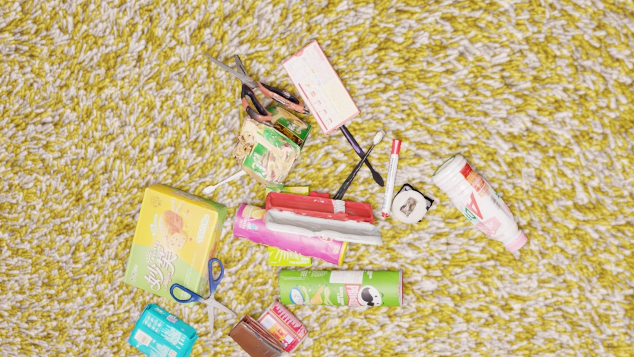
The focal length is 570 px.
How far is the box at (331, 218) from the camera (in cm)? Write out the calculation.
Opposite edges: (265, 213), (378, 228)
Actual size parallel to the image plane ≈ 20.2 cm
Apparent size = √((378 − 265)² + (228 − 213)²) = 114 px
Depth = focal length × actual size / apparent size = 570 × 20.2 / 114 = 101.0 cm
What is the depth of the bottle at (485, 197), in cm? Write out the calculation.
Opposite edges: (442, 164), (521, 247)
Actual size parallel to the image plane ≈ 20.4 cm
Apparent size = √((521 − 442)² + (247 − 164)²) = 115 px
Depth = focal length × actual size / apparent size = 570 × 20.4 / 115 = 101.1 cm
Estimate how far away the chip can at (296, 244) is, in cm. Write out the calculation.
Opposite edges: (234, 218), (346, 250)
Actual size parallel to the image plane ≈ 21.6 cm
Apparent size = √((346 − 234)² + (250 − 218)²) = 116 px
Depth = focal length × actual size / apparent size = 570 × 21.6 / 116 = 106.1 cm
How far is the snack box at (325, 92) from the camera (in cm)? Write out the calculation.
Opposite edges: (298, 51), (343, 124)
Actual size parallel to the image plane ≈ 15.9 cm
Apparent size = √((343 − 298)² + (124 − 51)²) = 86 px
Depth = focal length × actual size / apparent size = 570 × 15.9 / 86 = 105.4 cm
